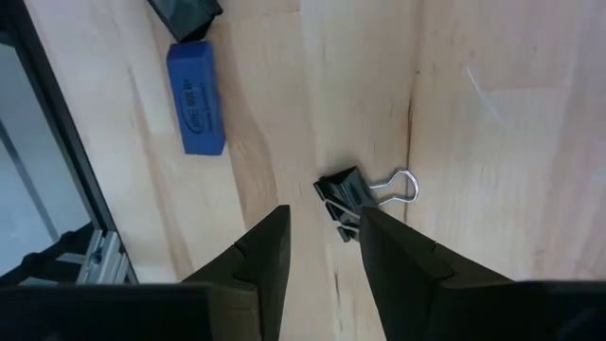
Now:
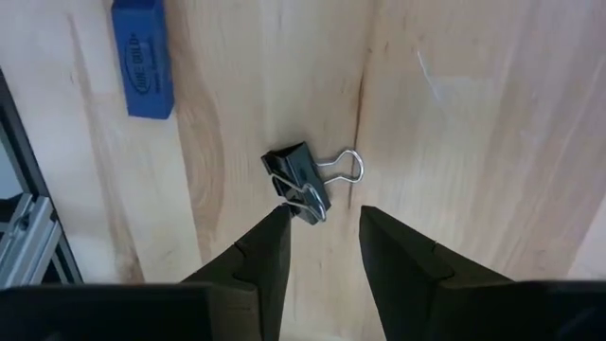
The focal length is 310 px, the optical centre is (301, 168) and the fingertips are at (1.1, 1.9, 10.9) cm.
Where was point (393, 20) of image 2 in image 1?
[440, 40]
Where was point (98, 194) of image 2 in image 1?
[158, 226]
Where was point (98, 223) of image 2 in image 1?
[161, 253]
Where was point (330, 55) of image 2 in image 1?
[377, 80]
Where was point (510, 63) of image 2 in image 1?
[574, 67]
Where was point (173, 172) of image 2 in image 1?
[228, 203]
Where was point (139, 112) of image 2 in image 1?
[195, 150]
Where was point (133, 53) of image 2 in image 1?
[186, 97]
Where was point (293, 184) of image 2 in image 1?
[346, 208]
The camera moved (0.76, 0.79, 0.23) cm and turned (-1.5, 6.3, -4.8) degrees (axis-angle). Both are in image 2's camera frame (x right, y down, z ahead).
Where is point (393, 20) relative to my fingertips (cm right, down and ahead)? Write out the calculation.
In image 1: (440, 40)
Lens distortion: small
Without the rotation = (440, 40) rotated by (1.5, -6.3, 4.8) degrees = (412, 47)
Shift in y = 47 - 20 = 27 px
Pixels from centre = 47 - 168 = -121 px
Depth = (focal length * move down - pixels from centre * move ahead) / shift = (310 * 0.79 - (-121) * 0.23) / 27 = (244.9 - (-27.83)) / 27 = 272.73 / 27 = 10.1 cm
Right of the camera = (x - centre x) * depth / focal length = (393 - 301) * 10.1 / 310 = 3.0 cm
Down from the camera = (y - centre y) * depth / focal length = (20 - 168) * 10.1 / 310 = -4.8 cm
Offset = (right, down, depth) - fingertips = (3.0, -4.8, 10.1) - (1.1, 1.9, 10.9) = (1.9, -6.7, -0.8) cm
Between the fingers? no
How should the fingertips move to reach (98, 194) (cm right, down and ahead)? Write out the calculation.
In image 1: (158, 226)
Lens distortion: small, but the parallax is too slight for a reliable depth
Depth ~ 17.5 cm
Right of the camera = (x - centre x) * depth / focal length = (98 - 301) * 17.5 / 310 = -11.5 cm
Down from the camera = (y - centre y) * depth / focal length = (194 - 168) * 17.5 / 310 = 1.5 cm
Offset = (right, down, depth) - fingertips = (-11.5, 1.5, 17.5) - (1.1, 1.9, 10.9) = (-12.6, -0.4, 6.6) cm
Between the fingers? no
